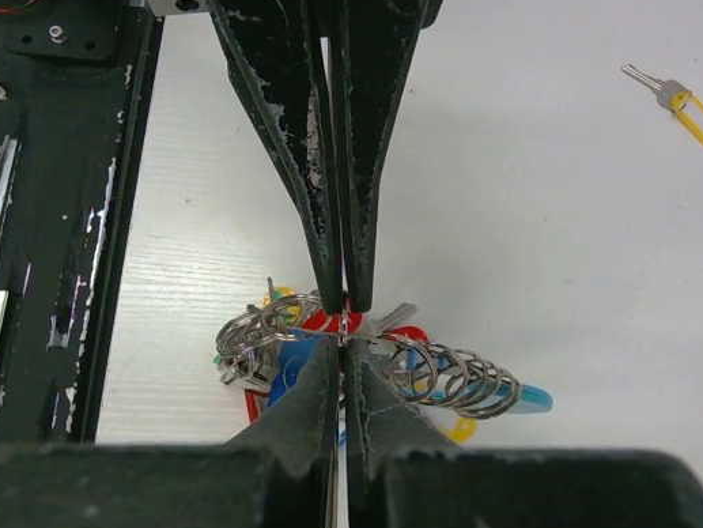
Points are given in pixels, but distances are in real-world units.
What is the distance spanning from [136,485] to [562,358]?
1.086ft

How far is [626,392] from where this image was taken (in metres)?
0.32

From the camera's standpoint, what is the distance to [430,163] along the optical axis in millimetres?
358

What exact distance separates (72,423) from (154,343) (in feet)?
0.20

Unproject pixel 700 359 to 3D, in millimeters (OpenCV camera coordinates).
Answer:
(224, 62, 335)

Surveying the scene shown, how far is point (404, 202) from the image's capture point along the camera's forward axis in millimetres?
348

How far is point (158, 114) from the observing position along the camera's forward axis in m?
0.35

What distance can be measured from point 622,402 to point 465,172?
0.18 metres

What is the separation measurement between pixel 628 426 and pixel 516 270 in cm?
11.7

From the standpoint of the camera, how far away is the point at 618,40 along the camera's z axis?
403mm

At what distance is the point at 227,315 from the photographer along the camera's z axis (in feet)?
1.04

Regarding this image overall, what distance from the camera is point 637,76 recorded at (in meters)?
0.40

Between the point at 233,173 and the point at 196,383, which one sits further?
the point at 233,173

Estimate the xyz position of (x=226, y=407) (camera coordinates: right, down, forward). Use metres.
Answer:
(-0.072, 0.082, 0.300)

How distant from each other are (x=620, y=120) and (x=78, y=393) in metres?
0.40

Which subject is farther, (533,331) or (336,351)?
(533,331)

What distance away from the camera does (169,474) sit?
0.107 feet

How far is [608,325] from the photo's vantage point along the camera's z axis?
336mm

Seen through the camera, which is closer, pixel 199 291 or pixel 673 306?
pixel 199 291

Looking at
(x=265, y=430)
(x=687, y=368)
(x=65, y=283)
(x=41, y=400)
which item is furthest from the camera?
(x=687, y=368)

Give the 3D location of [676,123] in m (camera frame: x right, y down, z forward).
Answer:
(0.236, -0.102, 0.386)

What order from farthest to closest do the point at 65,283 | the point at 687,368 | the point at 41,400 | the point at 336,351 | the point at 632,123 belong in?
the point at 632,123
the point at 687,368
the point at 65,283
the point at 41,400
the point at 336,351

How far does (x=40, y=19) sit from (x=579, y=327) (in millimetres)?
402
